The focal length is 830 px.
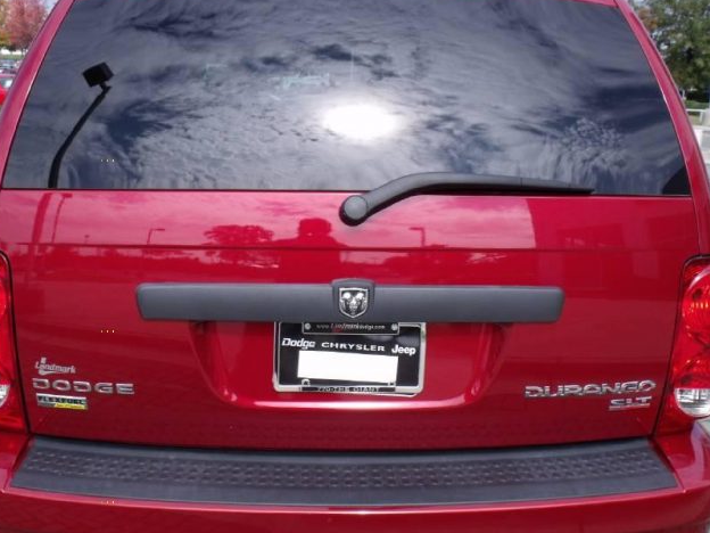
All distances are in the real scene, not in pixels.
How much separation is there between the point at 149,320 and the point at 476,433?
2.87ft

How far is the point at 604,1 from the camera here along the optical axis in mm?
2448

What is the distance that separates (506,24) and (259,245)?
3.08ft

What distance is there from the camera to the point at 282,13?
225 centimetres

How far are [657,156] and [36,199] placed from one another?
5.21 feet

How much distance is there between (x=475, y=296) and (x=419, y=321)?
5.9 inches

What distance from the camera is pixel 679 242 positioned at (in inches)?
85.1

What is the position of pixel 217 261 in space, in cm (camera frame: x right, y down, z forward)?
(-33, -1, 201)

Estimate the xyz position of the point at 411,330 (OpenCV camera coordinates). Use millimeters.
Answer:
(140, 160, 2080)

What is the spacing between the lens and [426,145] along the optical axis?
209cm

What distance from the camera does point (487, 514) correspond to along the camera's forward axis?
2.00 m

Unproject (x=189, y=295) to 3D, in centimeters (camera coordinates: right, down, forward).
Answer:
(-40, 7, 201)

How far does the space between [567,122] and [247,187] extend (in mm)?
849

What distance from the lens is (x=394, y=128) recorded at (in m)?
2.10

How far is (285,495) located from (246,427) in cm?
20

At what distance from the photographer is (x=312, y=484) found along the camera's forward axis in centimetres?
204

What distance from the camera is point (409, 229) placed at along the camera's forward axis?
2.02 m

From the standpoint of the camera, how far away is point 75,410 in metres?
2.09
